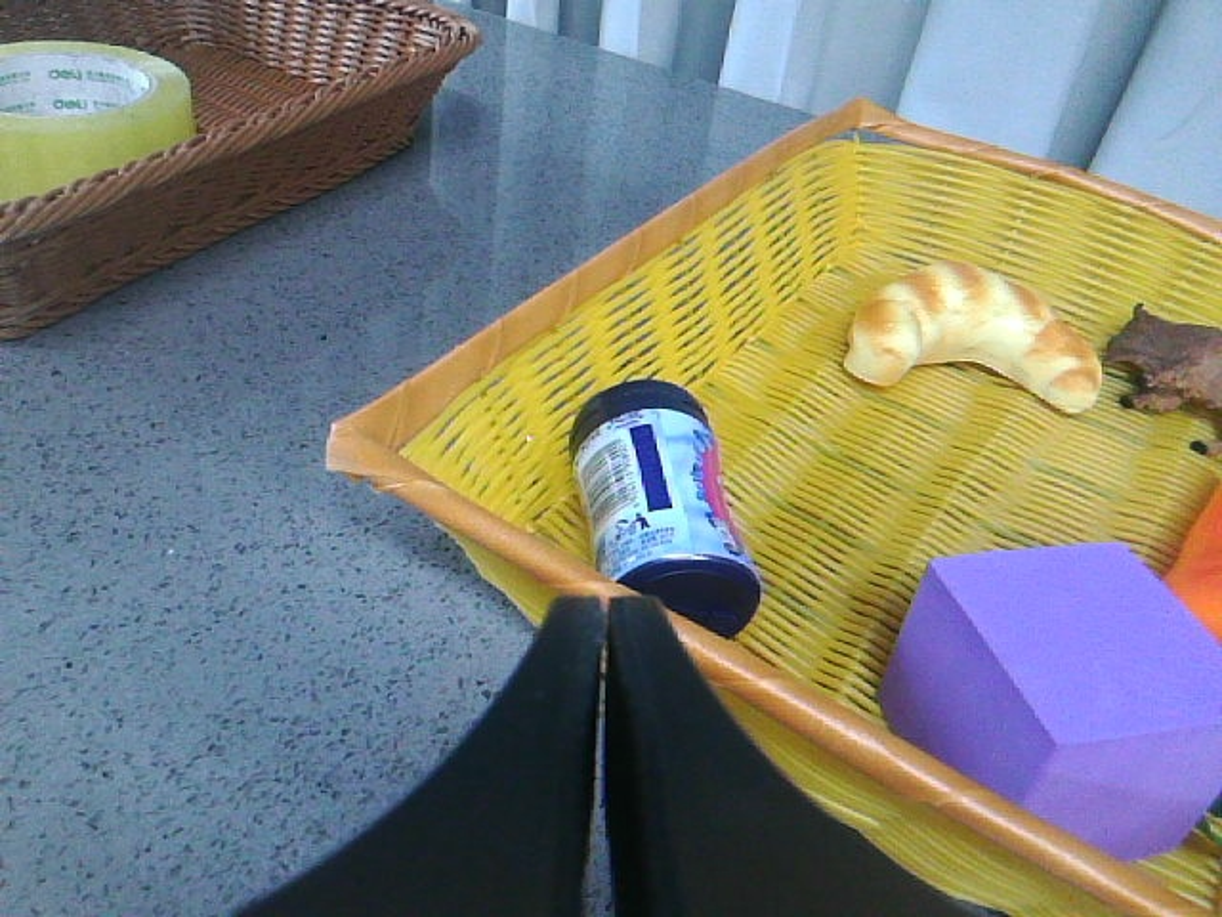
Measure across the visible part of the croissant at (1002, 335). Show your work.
Real size ~ 10.4 cm
Edges: (857, 314), (1093, 348)
Size in the image = sqrt((1093 - 857)**2 + (348 - 314)**2) = 238 px
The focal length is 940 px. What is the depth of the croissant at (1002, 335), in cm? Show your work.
Distance = focal length * real size / size in the image = 940 * 10.4 / 238 = 41.1 cm
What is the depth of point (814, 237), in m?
0.470
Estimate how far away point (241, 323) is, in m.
0.407
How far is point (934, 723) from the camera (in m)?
0.258
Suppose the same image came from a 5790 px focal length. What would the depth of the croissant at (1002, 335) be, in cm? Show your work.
Distance = focal length * real size / size in the image = 5790 * 10.4 / 238 = 253.0 cm
